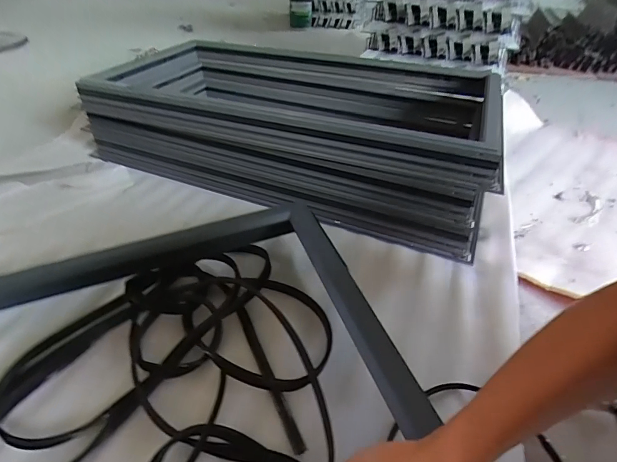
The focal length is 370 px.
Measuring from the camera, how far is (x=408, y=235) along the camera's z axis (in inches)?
32.05

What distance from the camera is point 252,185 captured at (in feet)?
3.083

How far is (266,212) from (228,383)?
0.307 metres

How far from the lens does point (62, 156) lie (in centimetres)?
117.5

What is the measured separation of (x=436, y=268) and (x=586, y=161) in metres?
0.673

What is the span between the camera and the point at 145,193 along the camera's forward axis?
3.292ft

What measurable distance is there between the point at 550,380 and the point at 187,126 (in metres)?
0.899

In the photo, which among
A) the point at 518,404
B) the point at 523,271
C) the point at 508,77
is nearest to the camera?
the point at 518,404

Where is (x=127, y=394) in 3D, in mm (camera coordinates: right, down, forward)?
(-256, 232, 521)

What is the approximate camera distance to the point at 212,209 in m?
1.008

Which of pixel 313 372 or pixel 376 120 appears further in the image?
pixel 376 120

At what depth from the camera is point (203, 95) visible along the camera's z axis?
1451mm

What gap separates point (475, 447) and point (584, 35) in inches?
81.50

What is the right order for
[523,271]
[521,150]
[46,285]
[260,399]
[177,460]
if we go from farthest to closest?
1. [521,150]
2. [523,271]
3. [46,285]
4. [260,399]
5. [177,460]

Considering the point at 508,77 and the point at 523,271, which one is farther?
the point at 508,77

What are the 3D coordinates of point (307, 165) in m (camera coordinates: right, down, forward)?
(-0.002, -0.153, 0.849)

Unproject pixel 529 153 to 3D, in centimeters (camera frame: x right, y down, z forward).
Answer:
(68.3, -24.1, 113.7)

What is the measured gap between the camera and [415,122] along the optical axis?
1.178 m

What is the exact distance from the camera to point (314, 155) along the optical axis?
0.826m

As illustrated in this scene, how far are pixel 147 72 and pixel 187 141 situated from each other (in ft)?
1.497

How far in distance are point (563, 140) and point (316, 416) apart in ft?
3.785

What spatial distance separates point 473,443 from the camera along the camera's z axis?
11.55 inches

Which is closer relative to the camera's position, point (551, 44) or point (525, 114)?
point (525, 114)
